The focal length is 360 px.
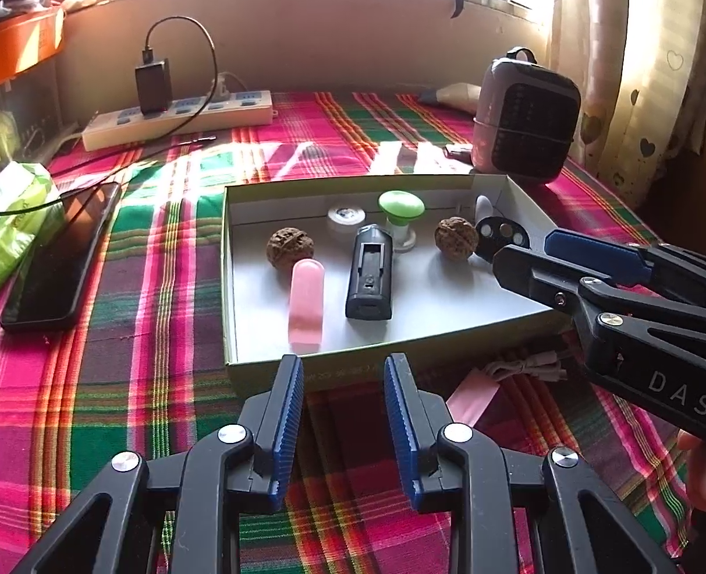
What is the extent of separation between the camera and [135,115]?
1.181ft

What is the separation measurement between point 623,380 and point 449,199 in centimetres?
24.4

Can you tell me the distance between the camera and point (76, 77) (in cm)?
37.5

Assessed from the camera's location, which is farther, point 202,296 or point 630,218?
point 630,218

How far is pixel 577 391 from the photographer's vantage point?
18.8cm

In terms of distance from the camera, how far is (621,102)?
601 millimetres

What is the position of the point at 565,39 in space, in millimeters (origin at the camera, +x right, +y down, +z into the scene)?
(370, -416, 425)

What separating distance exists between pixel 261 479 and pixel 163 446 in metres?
0.111

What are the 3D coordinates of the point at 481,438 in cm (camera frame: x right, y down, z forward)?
(3.0, 3.6, 7.6)

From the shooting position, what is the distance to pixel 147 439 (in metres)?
0.145

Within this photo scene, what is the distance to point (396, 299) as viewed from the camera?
0.225m

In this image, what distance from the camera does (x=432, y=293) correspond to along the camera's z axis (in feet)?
0.758

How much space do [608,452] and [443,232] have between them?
0.186 m

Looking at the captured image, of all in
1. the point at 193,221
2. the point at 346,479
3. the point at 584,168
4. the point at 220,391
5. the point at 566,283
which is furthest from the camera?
the point at 584,168

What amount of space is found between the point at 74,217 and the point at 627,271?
1.277 ft

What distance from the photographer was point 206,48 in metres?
0.435

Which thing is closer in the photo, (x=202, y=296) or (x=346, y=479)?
(x=346, y=479)

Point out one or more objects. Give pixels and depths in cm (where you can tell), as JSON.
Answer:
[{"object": "shallow white box", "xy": [226, 273], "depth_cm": 18.7}, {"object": "power strip", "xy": [180, 119], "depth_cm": 35.8}, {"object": "pink case", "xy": [307, 299], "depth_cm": 18.5}, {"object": "green-capped jar", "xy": [401, 206], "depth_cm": 24.2}, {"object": "white cable", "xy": [523, 363]}, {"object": "black phone", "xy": [63, 256], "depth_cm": 20.8}]
